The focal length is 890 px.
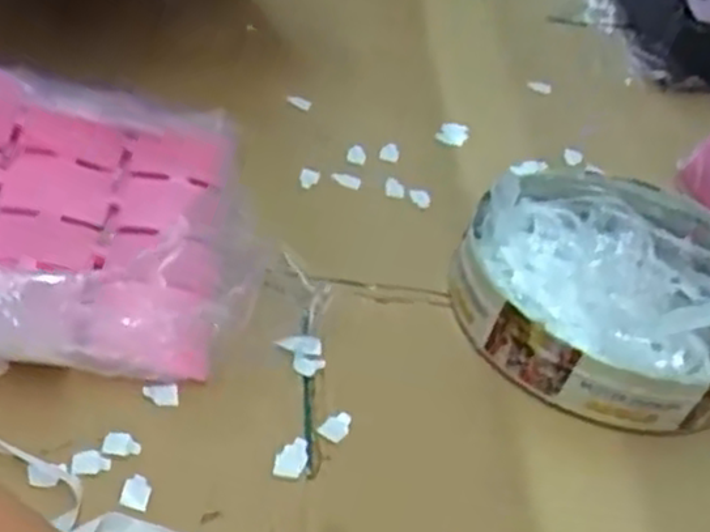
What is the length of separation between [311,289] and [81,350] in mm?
226

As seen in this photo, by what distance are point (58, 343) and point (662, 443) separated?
48.2cm

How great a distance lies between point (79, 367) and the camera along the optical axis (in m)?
0.632

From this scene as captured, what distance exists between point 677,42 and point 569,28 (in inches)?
5.82

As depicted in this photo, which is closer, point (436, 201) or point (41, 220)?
point (41, 220)

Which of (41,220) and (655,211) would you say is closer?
(41,220)

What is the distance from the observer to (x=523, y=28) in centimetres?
133.1

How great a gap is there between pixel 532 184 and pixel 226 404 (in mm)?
412

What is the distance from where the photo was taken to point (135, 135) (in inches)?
33.67

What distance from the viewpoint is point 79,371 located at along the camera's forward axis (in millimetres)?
635

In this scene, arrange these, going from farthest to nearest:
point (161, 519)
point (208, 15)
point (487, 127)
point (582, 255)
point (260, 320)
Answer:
point (487, 127), point (208, 15), point (582, 255), point (260, 320), point (161, 519)

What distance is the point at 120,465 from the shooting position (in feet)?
1.953

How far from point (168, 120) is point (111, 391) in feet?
1.075

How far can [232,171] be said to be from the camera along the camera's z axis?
2.789ft

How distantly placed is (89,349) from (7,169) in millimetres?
268

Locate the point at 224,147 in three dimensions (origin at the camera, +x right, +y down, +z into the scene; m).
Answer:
(-0.127, -0.111, 0.864)

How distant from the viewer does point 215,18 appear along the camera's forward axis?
1123 mm

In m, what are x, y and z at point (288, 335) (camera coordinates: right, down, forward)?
(-0.056, 0.057, 0.735)

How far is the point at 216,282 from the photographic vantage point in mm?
704

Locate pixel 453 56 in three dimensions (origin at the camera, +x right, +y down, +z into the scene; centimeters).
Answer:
(13.3, -30.1, 143.2)

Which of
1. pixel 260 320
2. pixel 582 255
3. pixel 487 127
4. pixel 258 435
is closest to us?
pixel 258 435

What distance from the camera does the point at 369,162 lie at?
38.21 inches

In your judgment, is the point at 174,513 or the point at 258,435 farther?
the point at 258,435
